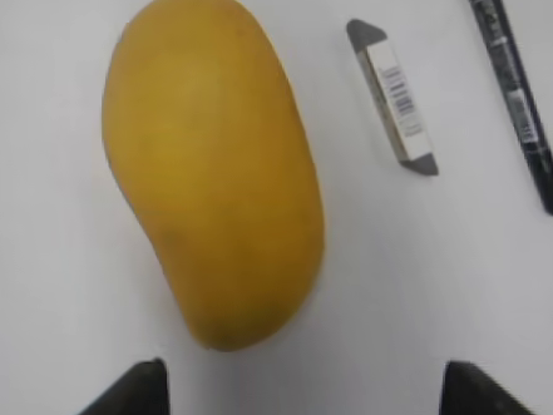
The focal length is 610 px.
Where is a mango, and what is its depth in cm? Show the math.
Location: (205, 137)
Edges: (144, 10), (292, 314)
Size in the image = √((292 − 144)² + (314 − 10)²) = 338 px
Real size ≈ 10.9 cm
Depth = focal length × real size / size in the image = 610 × 10.9 / 338 = 19.7 cm
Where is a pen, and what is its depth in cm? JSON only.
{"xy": [528, 118], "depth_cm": 24.4}
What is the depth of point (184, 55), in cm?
18.1
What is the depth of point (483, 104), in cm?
24.8
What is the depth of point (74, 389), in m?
0.238
